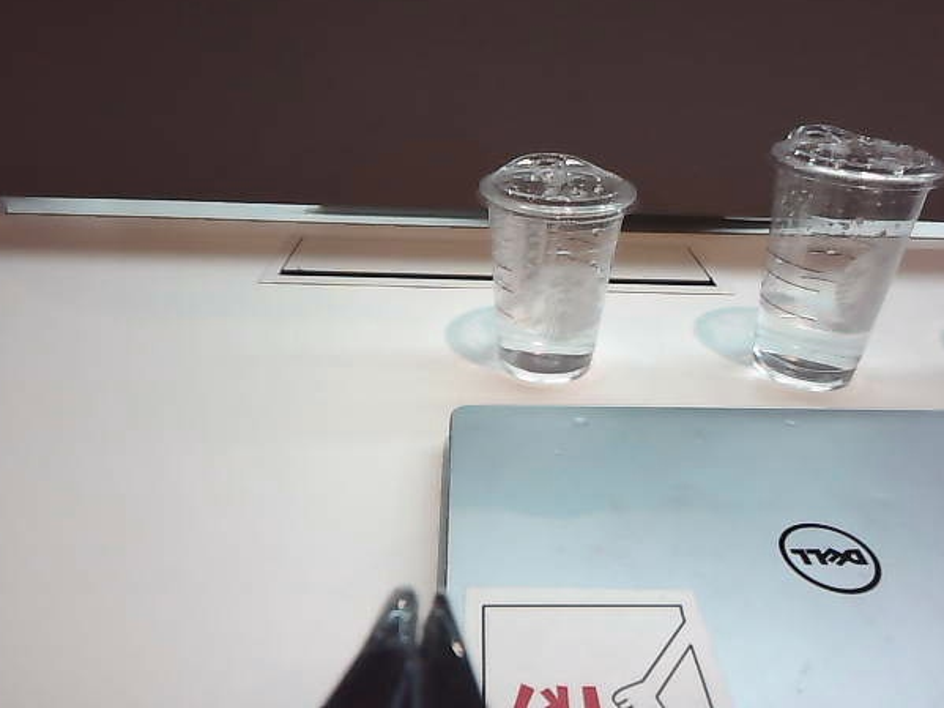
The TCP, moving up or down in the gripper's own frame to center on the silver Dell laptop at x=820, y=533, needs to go 6.0 inches down.
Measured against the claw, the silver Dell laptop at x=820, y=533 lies right.
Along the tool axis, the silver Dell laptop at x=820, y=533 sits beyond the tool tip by 6.8 inches.
